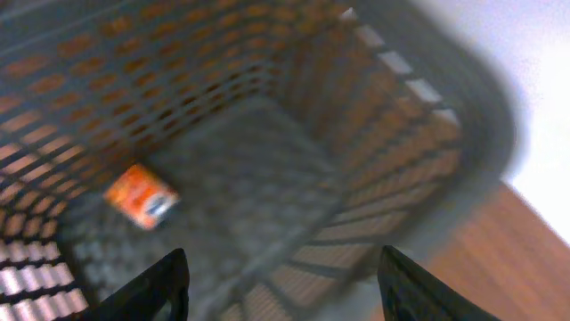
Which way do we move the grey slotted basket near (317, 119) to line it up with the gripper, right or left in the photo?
Left
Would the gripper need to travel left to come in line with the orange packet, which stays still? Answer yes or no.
Yes
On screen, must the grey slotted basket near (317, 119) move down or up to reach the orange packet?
Down
